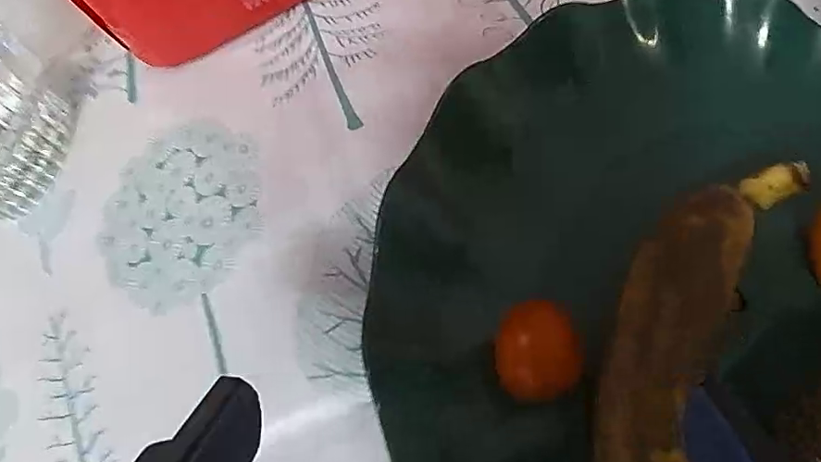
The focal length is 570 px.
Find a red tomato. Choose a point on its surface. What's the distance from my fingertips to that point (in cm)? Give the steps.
Where the fingertips would meet: at (463, 379), depth: about 13.1 cm
Red tomato: at (538, 349), depth: about 15.9 cm
Forward = object depth - fingertip depth = 15.9 - 13.1 = 2.8 cm
Right of the fingertips: about 2.1 cm
Down from the fingertips: about -0.1 cm
Distance = sqrt(forward^2 + right^2 + down^2) = sqrt(2.8^2 + 2.1^2 + (-0.1)^2) = 3.5 cm
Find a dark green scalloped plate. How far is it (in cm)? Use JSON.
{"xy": [553, 153], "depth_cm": 19.7}
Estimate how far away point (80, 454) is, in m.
0.188
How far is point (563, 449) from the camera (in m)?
0.166
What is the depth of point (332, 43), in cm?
24.0
